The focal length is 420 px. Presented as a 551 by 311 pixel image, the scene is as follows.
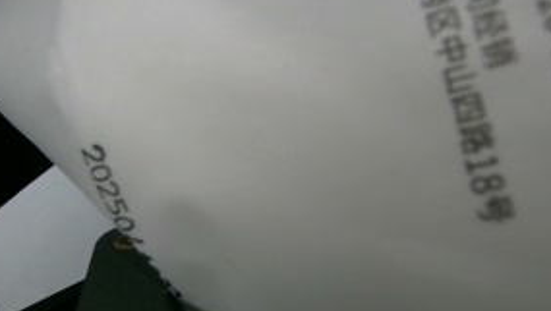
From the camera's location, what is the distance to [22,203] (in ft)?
1.078

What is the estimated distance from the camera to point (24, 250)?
283mm

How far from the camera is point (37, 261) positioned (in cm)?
26.8

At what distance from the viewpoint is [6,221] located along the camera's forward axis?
12.62 inches

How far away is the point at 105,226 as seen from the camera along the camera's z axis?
262mm

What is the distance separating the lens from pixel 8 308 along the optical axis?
9.80 inches

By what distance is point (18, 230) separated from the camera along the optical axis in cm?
30.3

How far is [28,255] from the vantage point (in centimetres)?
27.6
